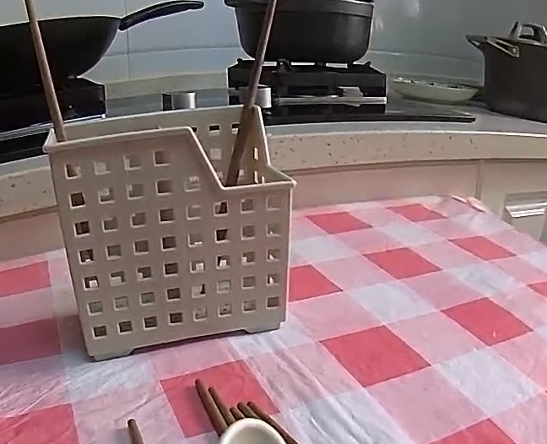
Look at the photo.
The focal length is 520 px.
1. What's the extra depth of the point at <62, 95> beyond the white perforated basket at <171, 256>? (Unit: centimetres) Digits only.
34.1
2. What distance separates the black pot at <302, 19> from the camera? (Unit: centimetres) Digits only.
76.9
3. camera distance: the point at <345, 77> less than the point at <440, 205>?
no
